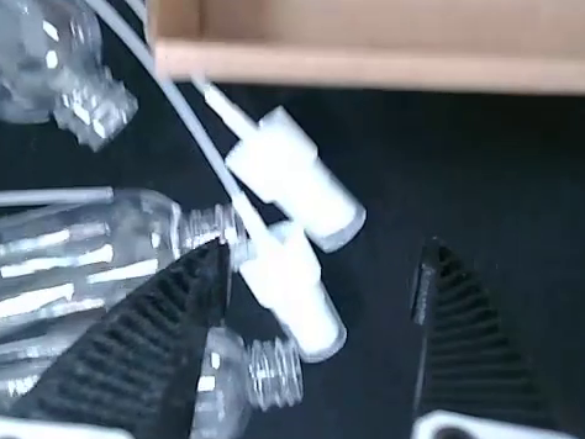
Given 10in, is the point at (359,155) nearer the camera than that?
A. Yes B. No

A.

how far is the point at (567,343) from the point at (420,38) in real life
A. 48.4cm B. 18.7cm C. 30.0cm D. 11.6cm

D.

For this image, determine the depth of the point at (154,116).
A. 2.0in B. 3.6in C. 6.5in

C.

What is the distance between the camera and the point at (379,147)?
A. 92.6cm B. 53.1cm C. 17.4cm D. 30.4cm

C.

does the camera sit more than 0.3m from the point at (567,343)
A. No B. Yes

A.

